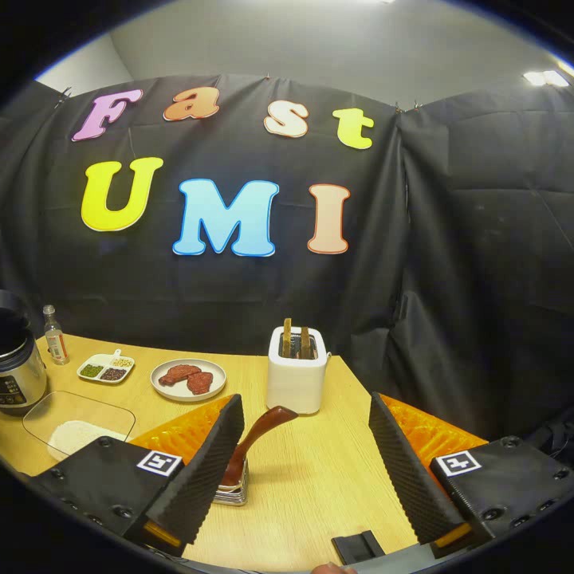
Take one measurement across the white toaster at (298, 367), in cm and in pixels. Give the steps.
Physical size ≈ 11.6 cm
Edges: (269, 363), (325, 371)
Size in pixels = √((325 − 269)² + (371 − 363)²) = 57 px
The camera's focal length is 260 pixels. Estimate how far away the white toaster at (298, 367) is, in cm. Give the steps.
Depth = focal length × physical size ÷ size in pixels = 260 × 11.6 ÷ 57 = 52.9 cm
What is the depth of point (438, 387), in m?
0.78
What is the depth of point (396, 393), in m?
0.92
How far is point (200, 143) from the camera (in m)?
0.79
